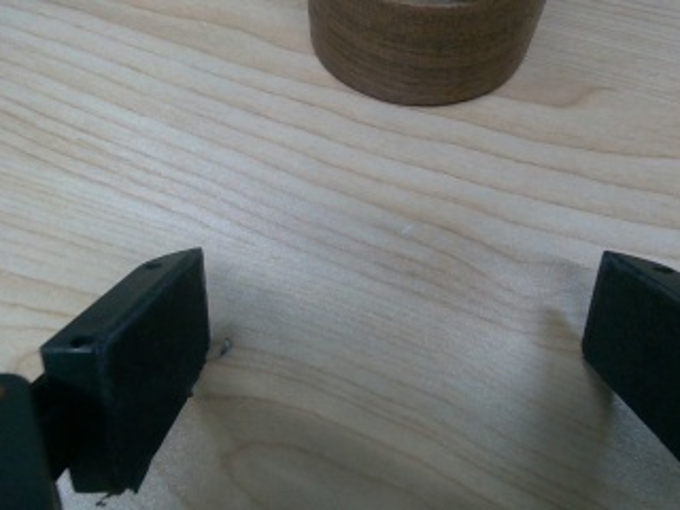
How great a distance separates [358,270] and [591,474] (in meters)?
0.063

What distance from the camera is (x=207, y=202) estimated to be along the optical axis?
0.120 metres

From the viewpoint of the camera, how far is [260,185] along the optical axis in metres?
0.122

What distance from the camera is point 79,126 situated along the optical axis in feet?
0.437

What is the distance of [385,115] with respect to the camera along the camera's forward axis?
132mm

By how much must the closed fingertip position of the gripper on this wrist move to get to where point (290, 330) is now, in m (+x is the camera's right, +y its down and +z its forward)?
(-0.022, 0.010, -0.009)

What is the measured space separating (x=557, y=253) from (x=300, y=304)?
63 mm

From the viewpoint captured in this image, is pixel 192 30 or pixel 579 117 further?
pixel 192 30

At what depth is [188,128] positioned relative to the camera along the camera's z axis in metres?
0.132

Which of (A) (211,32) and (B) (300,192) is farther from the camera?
(A) (211,32)

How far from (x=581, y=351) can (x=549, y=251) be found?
2.5 centimetres

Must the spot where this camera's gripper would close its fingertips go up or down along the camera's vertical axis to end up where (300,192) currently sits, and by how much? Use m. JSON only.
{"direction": "up", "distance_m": 0.023}

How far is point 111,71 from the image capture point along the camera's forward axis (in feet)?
0.471

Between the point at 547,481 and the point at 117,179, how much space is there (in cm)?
12.3

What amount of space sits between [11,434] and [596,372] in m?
0.101

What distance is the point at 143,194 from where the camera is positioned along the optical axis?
122 mm

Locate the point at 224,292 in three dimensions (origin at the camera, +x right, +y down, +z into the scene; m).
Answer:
(-0.027, 0.009, 0.108)

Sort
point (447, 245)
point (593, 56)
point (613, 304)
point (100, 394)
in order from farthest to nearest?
point (593, 56), point (447, 245), point (613, 304), point (100, 394)

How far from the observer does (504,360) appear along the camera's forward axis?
99 mm

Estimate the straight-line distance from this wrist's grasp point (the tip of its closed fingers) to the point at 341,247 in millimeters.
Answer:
14

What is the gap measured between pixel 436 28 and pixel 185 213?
77mm

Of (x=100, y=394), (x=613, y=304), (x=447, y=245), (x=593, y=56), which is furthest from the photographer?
(x=593, y=56)

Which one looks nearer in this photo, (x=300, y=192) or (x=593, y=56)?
(x=300, y=192)

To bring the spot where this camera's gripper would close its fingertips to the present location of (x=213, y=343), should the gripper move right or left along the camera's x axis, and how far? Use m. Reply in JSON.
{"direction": "left", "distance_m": 0.039}

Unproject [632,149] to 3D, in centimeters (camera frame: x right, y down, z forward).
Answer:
(8.0, -2.9, 12.4)

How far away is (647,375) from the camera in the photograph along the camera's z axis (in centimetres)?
7.4

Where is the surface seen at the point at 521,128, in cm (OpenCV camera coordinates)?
(5.1, -3.6, 12.8)
